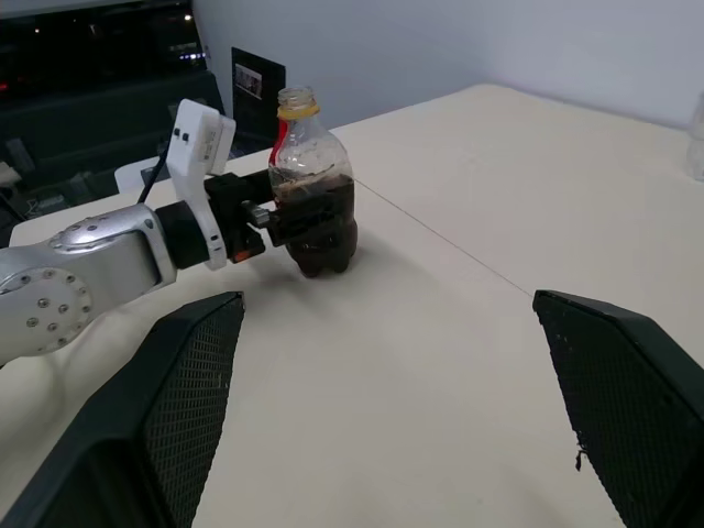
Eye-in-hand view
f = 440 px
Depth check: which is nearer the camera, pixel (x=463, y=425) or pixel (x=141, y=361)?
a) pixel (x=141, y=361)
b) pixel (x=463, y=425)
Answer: a) pixel (x=141, y=361)
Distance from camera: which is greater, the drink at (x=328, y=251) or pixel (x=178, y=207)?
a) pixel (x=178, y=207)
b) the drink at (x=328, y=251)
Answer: b) the drink at (x=328, y=251)
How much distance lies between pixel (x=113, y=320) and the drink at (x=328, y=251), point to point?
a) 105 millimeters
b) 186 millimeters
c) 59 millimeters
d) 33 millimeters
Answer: b) 186 millimeters
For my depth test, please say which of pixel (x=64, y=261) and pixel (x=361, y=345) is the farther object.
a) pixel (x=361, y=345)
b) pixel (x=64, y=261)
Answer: a) pixel (x=361, y=345)
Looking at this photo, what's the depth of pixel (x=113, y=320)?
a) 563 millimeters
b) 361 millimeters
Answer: b) 361 millimeters
